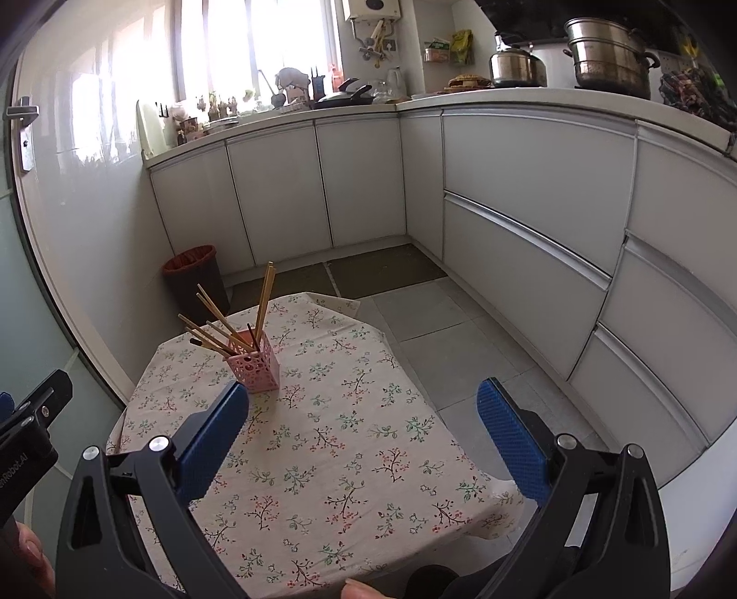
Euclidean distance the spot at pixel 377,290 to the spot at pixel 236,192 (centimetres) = 79.0
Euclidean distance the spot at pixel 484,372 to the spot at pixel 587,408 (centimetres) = 34.9
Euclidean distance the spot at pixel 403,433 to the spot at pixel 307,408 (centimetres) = 16.9
